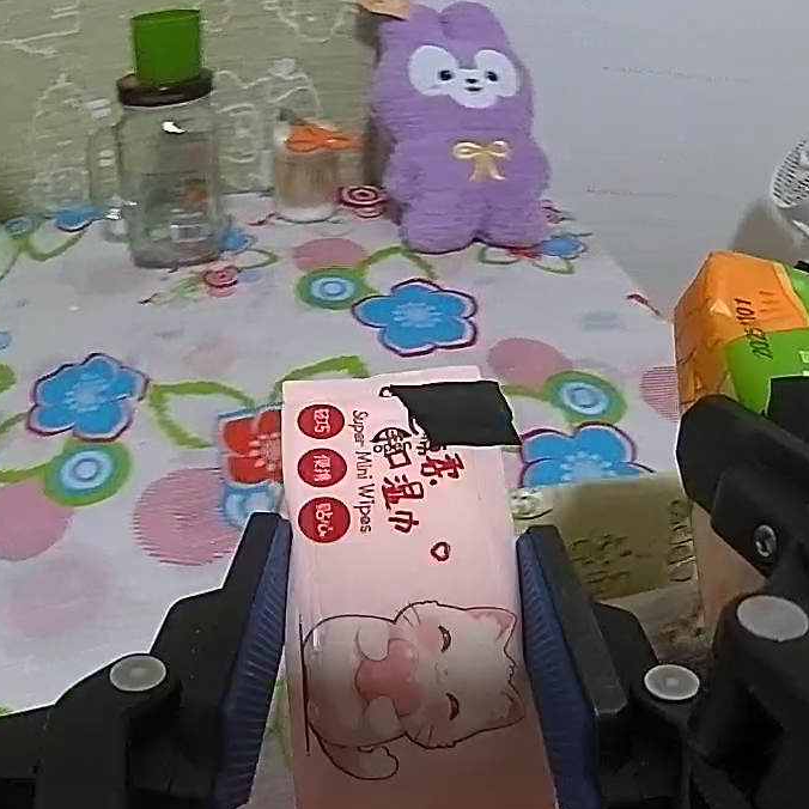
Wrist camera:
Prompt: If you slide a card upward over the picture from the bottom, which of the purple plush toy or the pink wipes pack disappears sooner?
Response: The pink wipes pack

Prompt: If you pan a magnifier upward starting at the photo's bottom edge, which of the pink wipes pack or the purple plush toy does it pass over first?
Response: The pink wipes pack

